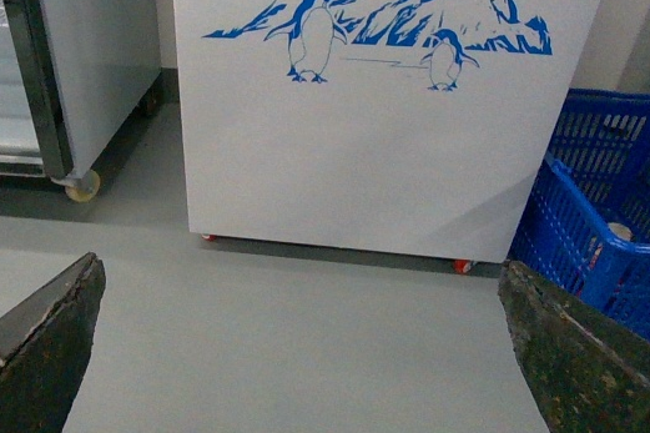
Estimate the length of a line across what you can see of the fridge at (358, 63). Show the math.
Actual size ≈ 50.3 cm
Edge pixels: (179, 63), (577, 63)
Size in pixels = 577 − 179 = 398 px
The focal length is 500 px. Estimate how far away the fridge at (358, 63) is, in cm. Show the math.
Distance from the camera = focal length × actual size / size in pixels = 500 × 50.3 / 398 = 63.2 cm
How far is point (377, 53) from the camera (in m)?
0.63
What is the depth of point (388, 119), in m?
0.68
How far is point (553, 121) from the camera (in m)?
0.65
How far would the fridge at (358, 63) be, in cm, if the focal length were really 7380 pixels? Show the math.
Distance from the camera = focal length × actual size / size in pixels = 7380 × 50.3 / 398 = 932.7 cm
